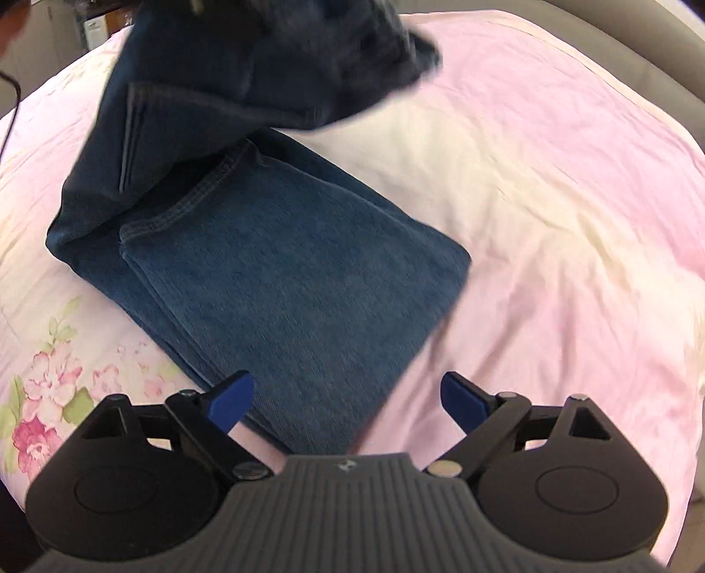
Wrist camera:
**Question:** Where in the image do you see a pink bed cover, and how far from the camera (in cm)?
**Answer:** (550, 220), 32.0 centimeters

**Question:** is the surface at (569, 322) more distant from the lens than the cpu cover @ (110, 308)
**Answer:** Not in view

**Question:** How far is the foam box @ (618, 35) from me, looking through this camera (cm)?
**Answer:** Can't see any foam box

